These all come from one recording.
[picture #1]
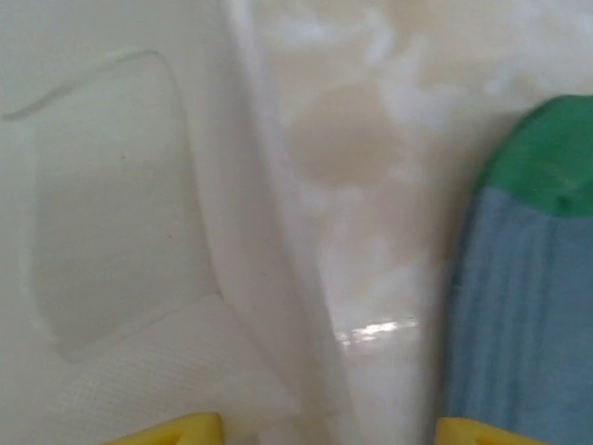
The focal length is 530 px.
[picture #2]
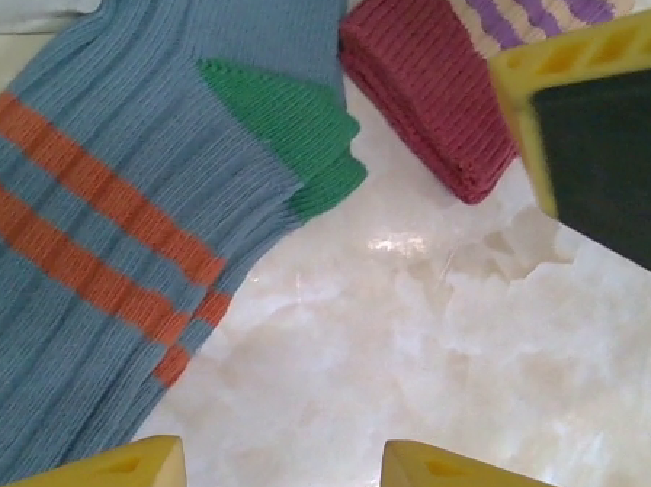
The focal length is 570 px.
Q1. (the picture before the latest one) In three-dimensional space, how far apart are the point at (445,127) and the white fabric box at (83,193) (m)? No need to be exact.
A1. about 0.12 m

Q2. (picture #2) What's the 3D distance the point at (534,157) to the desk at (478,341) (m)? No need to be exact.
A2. about 0.10 m

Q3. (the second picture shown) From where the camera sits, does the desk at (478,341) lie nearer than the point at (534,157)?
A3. no

